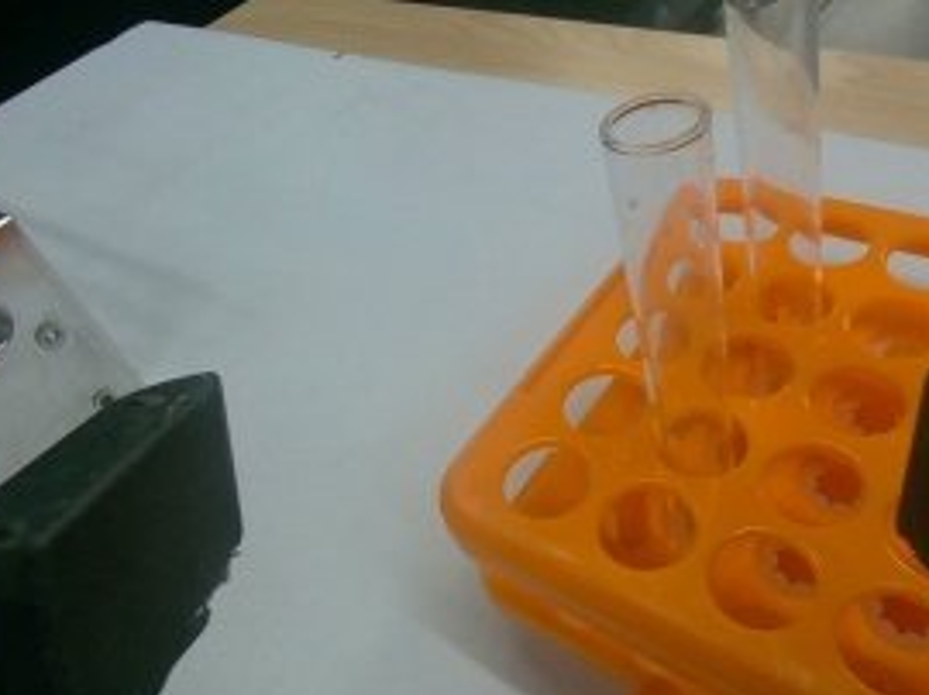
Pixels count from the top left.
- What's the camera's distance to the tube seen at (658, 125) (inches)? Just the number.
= 4.3
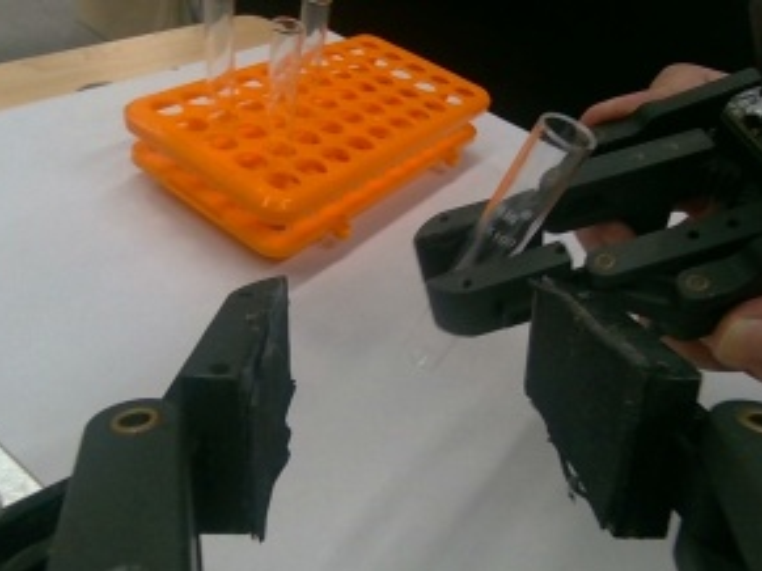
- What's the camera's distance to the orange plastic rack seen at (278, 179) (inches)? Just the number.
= 11.8
